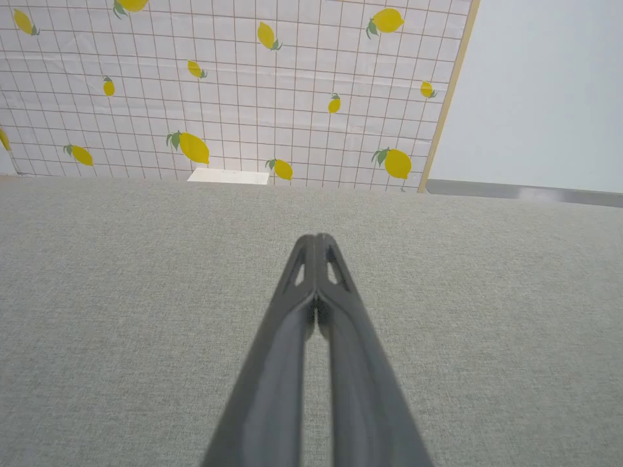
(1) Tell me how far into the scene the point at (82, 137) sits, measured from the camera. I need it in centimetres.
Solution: 81.8 centimetres.
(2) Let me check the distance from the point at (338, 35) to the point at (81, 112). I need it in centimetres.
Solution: 66.5 centimetres.
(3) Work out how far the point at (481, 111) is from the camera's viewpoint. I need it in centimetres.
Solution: 94.5 centimetres.
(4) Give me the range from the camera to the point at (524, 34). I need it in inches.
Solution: 32.4 inches.
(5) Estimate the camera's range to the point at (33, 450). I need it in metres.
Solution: 0.159 metres.
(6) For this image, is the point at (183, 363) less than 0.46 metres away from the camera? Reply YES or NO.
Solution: YES.
